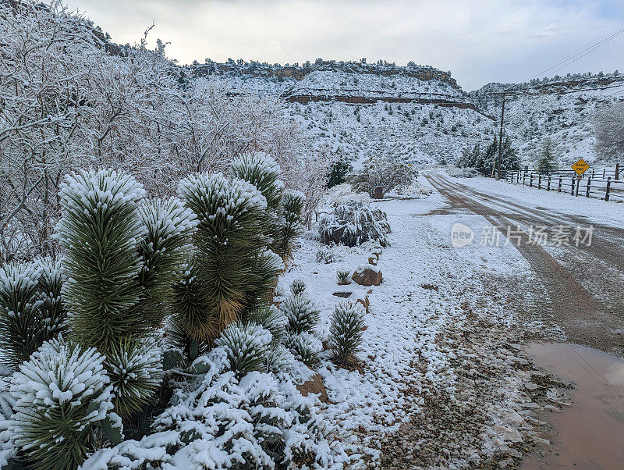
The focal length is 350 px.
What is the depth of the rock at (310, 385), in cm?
304.5
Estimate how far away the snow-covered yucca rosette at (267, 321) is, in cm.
264.6
